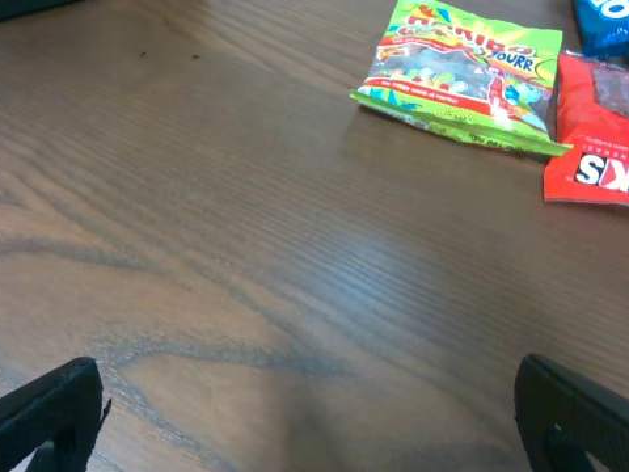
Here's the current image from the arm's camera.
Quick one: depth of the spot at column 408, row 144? 29.0 cm.
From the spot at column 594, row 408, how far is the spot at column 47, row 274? 22.2 cm.
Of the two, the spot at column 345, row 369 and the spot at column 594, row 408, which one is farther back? The spot at column 345, row 369.
